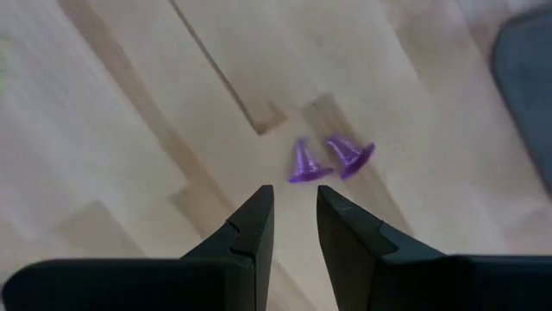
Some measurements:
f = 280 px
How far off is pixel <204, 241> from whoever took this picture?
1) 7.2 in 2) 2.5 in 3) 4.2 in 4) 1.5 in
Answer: 2
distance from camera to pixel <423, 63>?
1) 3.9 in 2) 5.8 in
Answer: 2
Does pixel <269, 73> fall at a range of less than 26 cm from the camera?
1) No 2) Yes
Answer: 2
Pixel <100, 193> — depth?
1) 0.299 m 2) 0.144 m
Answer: 2
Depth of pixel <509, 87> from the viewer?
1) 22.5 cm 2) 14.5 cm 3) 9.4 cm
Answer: 2
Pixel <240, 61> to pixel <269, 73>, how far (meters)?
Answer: 0.016 m
